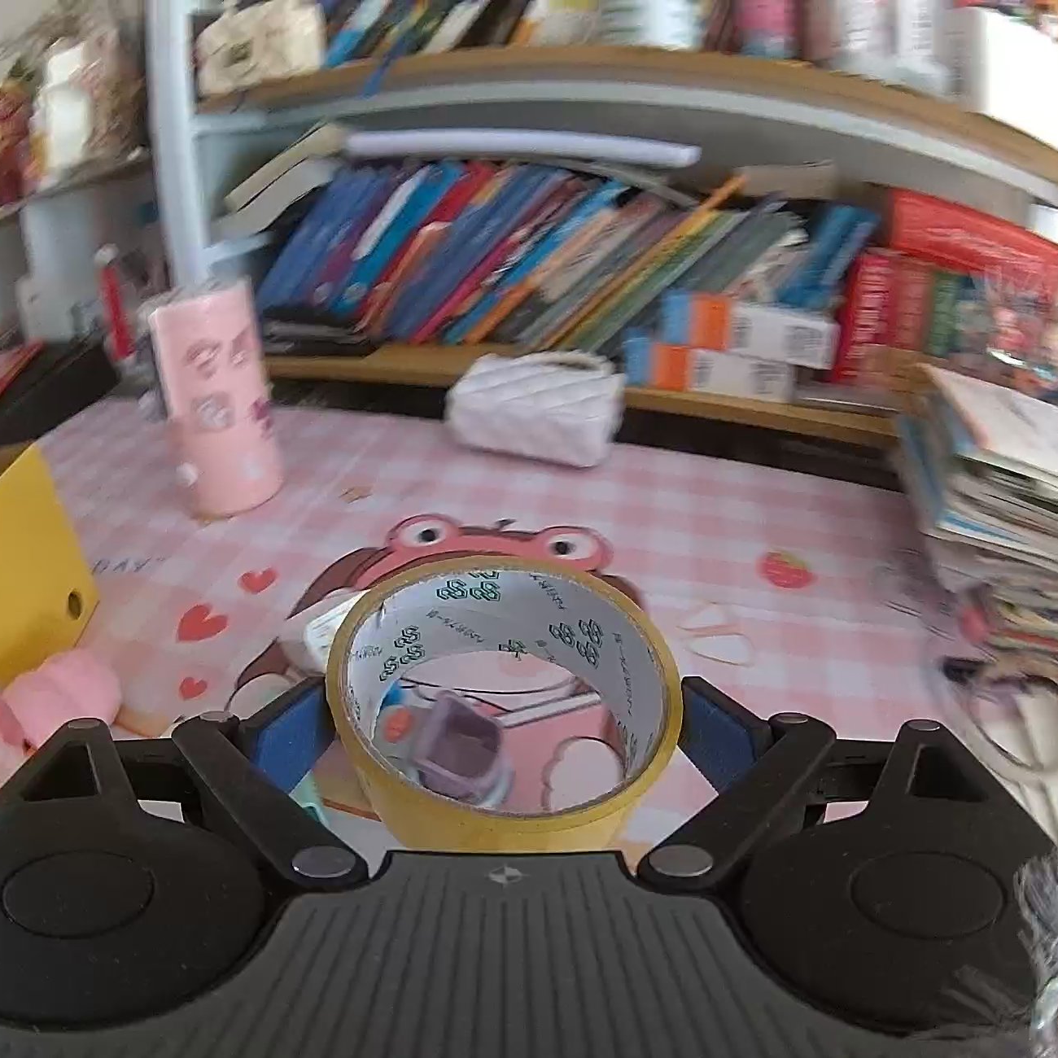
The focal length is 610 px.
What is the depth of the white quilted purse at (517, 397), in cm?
45.7
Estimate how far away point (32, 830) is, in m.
0.049
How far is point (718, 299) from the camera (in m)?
0.441
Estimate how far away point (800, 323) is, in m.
0.428
